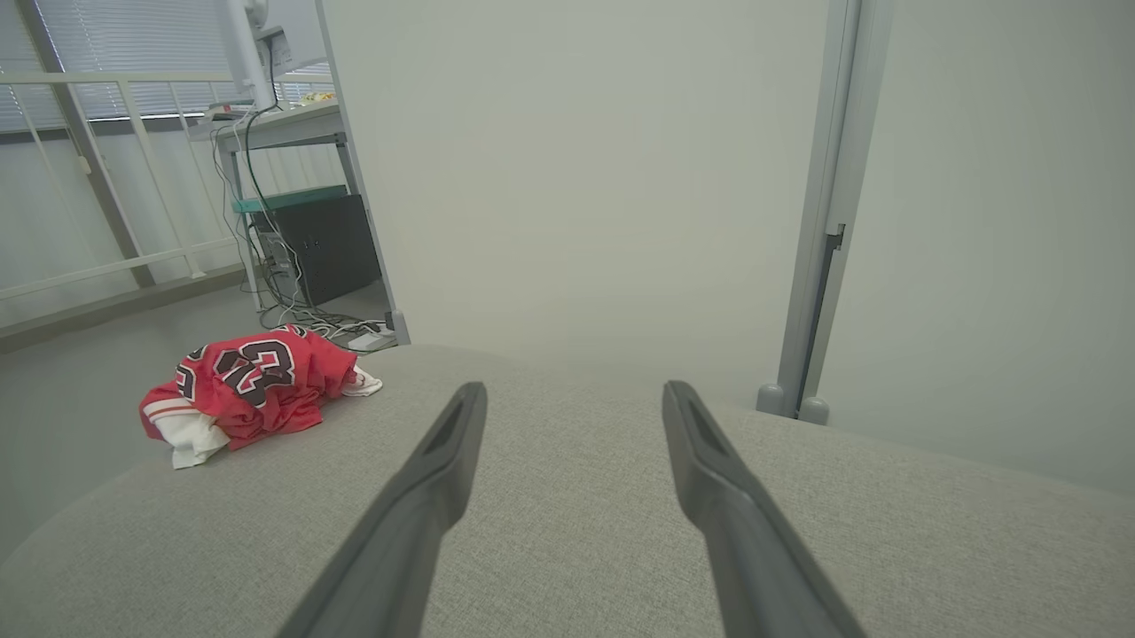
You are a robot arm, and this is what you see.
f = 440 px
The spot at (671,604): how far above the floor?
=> approx. 0 millimeters
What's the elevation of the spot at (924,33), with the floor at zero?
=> approx. 348 millimeters
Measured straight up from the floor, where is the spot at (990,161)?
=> approx. 217 millimeters
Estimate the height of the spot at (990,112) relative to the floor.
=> approx. 266 millimeters
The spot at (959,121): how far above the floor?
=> approx. 258 millimeters
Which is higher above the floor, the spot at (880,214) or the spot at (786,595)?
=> the spot at (786,595)
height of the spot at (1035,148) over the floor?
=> approx. 230 millimeters
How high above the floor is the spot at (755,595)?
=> approx. 182 millimeters
